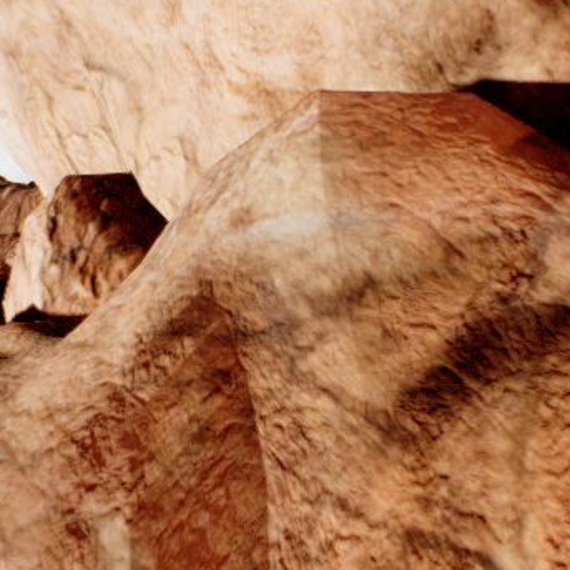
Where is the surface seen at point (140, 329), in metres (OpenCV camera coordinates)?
(-1.24, 0.40, 4.44)

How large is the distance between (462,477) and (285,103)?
4.40 m

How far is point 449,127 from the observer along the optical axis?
403cm

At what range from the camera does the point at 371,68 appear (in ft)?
18.7

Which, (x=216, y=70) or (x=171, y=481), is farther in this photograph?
(x=216, y=70)

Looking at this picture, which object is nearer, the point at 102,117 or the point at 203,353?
the point at 203,353

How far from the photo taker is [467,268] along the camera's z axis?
3.86 meters

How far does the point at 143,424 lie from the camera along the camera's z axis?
4.23 metres

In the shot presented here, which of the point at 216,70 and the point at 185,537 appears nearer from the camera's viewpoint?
the point at 185,537

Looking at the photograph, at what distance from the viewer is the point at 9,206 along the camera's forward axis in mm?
35289

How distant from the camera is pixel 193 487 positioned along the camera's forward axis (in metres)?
4.08

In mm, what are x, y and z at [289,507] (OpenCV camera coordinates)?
(34, 1743, 3993)

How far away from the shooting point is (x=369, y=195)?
394 centimetres

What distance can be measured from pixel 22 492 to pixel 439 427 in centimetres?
332

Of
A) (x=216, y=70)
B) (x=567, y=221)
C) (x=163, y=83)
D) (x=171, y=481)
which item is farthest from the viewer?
(x=163, y=83)

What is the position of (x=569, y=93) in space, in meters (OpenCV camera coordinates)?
(2.25, -1.49, 4.57)

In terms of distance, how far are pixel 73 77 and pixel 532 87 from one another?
28.7 ft

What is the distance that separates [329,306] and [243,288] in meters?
0.71

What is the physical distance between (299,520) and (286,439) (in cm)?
62

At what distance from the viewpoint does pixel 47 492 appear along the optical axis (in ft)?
13.4

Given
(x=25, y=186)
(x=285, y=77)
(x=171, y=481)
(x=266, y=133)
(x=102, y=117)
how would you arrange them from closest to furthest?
(x=171, y=481), (x=266, y=133), (x=285, y=77), (x=102, y=117), (x=25, y=186)

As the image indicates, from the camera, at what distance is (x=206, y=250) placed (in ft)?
14.0

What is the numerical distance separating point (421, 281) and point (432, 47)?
98.4 inches
